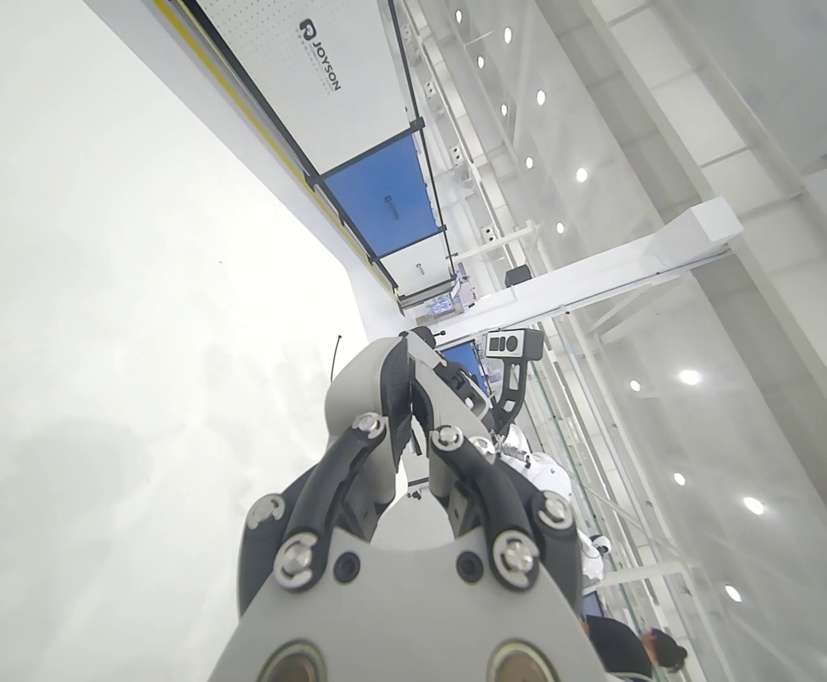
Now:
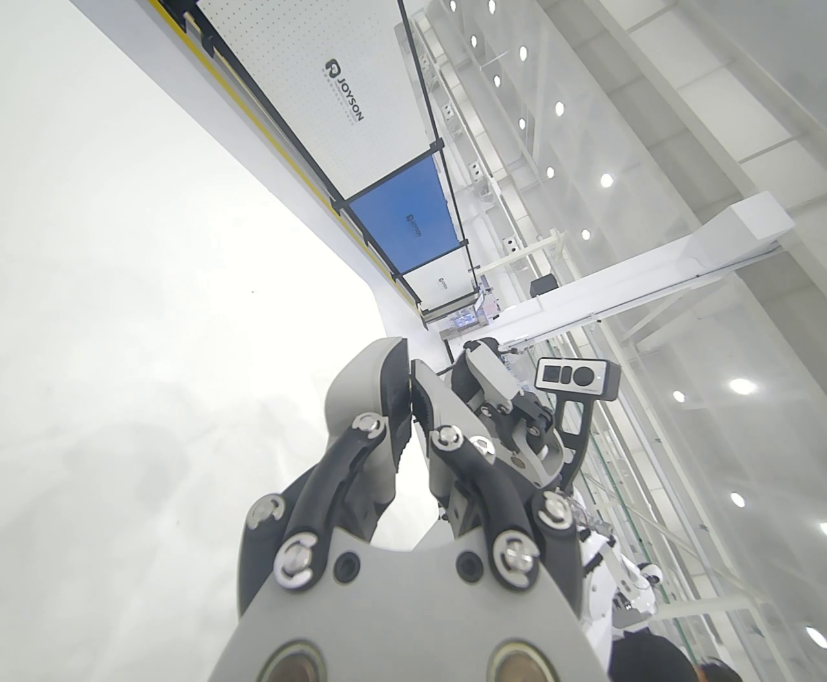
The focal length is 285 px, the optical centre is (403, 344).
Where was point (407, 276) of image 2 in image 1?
[384, 260]
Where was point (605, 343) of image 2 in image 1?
[572, 335]
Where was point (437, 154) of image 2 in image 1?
[417, 133]
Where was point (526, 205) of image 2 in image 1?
[505, 194]
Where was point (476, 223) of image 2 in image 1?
[455, 209]
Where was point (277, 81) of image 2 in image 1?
[245, 37]
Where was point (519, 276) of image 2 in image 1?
[495, 265]
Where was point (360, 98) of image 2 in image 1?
[337, 65]
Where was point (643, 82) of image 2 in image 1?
[620, 79]
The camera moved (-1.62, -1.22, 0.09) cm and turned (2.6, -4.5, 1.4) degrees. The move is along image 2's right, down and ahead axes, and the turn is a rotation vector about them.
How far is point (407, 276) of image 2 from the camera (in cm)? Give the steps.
Match in image 1: (384, 260)
Lens distortion: small
With the camera's turn undone = (384, 260) rotated by (-2.6, 4.5, -1.4) degrees = (405, 274)
Disparity in x = 405 - 407 = -2 px, too small to triangulate
Depth ≈ 271.2 cm
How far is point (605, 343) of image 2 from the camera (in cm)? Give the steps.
Match in image 1: (572, 335)
Lens distortion: small
With the camera's turn undone = (572, 335) rotated by (-2.6, 4.5, -1.4) degrees = (604, 343)
Disparity in x = 604 - 605 = -1 px, too small to triangulate
Depth ≈ 407.2 cm
